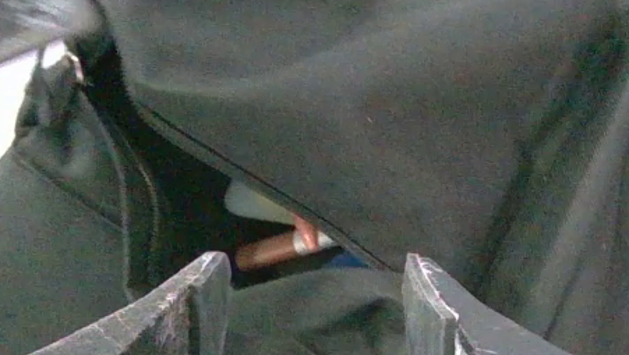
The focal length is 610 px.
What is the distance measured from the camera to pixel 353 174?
0.205 m

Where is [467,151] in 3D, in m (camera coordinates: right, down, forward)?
(0.059, -0.010, 0.230)

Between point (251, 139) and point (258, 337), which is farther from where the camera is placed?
point (258, 337)

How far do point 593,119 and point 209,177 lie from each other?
0.163 m

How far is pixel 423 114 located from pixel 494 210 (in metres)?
0.048

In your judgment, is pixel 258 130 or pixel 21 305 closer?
pixel 258 130

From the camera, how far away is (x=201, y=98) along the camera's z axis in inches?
7.30

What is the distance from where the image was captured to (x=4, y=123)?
0.531 metres

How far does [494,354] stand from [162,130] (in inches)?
5.20

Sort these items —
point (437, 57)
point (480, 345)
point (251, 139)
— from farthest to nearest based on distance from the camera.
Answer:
point (437, 57) → point (251, 139) → point (480, 345)

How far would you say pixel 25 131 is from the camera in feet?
0.909

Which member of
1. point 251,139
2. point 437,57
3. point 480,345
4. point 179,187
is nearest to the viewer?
point 480,345

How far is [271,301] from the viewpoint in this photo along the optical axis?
0.237 m

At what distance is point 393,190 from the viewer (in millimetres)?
212

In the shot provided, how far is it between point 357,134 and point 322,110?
0.59 inches

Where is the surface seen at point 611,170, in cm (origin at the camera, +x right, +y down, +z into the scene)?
(11.3, -0.3, 22.6)

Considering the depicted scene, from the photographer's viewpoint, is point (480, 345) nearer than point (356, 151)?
Yes

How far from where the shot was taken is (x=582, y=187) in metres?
0.224

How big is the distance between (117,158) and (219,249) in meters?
0.063

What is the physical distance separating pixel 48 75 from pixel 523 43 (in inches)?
7.62

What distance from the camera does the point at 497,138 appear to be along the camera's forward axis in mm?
236

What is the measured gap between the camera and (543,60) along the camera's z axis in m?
0.241

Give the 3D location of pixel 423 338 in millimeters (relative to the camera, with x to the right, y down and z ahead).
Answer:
(21, 31, 116)
